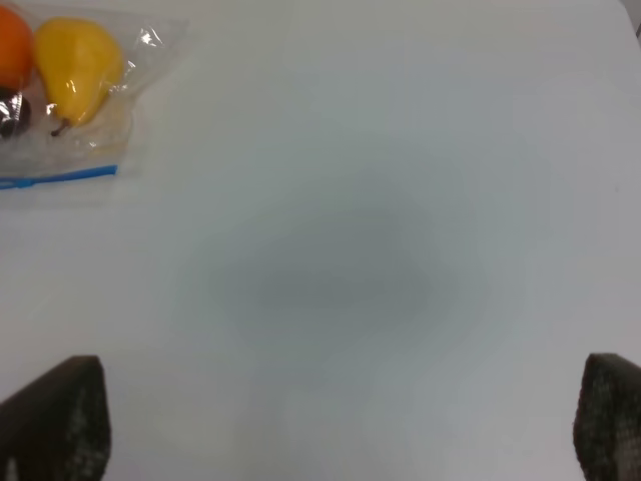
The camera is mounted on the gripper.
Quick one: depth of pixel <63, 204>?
41.0 centimetres
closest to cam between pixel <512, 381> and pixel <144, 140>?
Pixel <512, 381>
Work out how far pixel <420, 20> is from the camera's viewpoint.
51.4 centimetres
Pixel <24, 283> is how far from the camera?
38.0 centimetres
